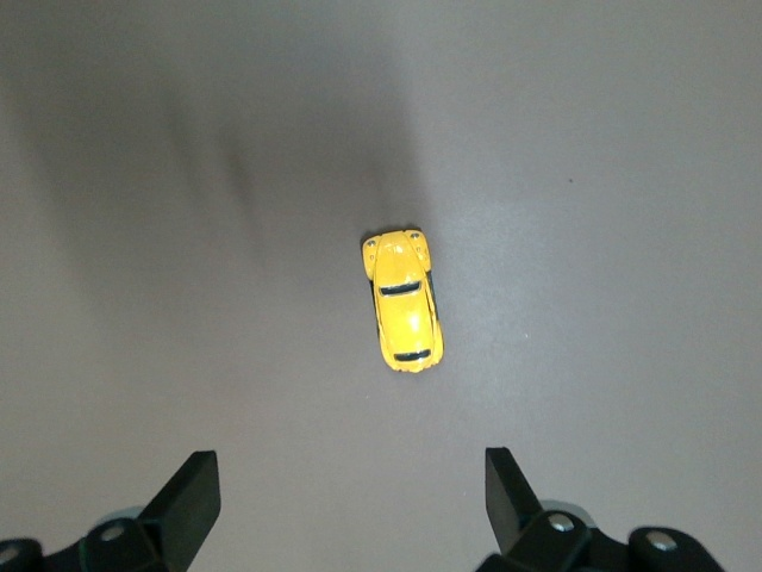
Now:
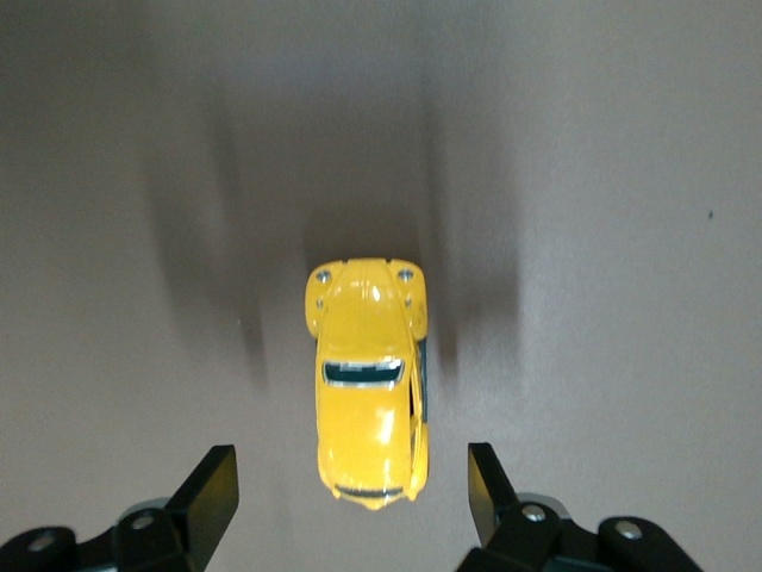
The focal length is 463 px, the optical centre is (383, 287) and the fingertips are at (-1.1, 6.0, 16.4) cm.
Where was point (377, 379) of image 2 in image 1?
[408, 290]
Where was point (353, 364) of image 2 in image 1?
[394, 285]
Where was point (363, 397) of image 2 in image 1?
[402, 300]
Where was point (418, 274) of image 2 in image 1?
[421, 234]
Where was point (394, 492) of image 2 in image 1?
[425, 354]
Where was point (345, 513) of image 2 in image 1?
[398, 385]
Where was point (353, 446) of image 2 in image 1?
[399, 327]
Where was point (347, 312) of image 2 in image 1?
[387, 260]
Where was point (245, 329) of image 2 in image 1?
[324, 285]
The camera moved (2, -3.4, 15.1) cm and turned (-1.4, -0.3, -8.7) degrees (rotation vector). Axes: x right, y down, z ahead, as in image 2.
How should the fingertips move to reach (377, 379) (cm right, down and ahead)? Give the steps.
In image 1: (408, 290)
Lens distortion: small
Without the rotation = (408, 290) rotated by (1.4, 0.3, 8.7) degrees = (411, 283)
Parallax in y = 283 - 379 = -96 px
Pixels from centre = 283 - 287 = -4 px
Depth = (focal length · move down - pixels from centre · move ahead) / parallax = (463 · (-3.4) - (-4) · 15.1) / (-96) = (-1574.2 - (-60.4)) / (-96) = -1513.8 / (-96) = 15.8 cm
Right of the camera = (x - centre x) · depth / focal length = (377 - 383) · 15.8 / 463 = -0.2 cm
Down from the camera = (y - centre y) · depth / focal length = (379 - 287) · 15.8 / 463 = 3.1 cm
From the fingertips = (right, down, depth) - fingertips = (-0.2, 3.1, 15.8) - (-1.1, 6.0, 16.4) = (0.9, -2.9, -0.6) cm
Between the fingers? no
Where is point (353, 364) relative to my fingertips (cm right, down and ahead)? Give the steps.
In image 1: (394, 285)
Lens distortion: small
Without the rotation = (394, 285) rotated by (1.4, 0.3, 8.7) degrees = (397, 276)
Parallax in y = 276 - 364 = -88 px
Pixels from centre = 276 - 287 = -11 px
Depth = (focal length · move down - pixels from centre · move ahead) / parallax = (463 · (-3.4) - (-11) · 15.1) / (-88) = (-1574.2 - (-166.1)) / (-88) = -1408.1 / (-88) = 16.0 cm
Right of the camera = (x - centre x) · depth / focal length = (353 - 383) · 16.0 / 463 = -1.0 cm
Down from the camera = (y - centre y) · depth / focal length = (364 - 287) · 16.0 / 463 = 2.7 cm
From the fingertips = (right, down, depth) - fingertips = (-1.0, 2.7, 16.0) - (-1.1, 6.0, 16.4) = (0.1, -3.3, -0.4) cm
Between the fingers? no
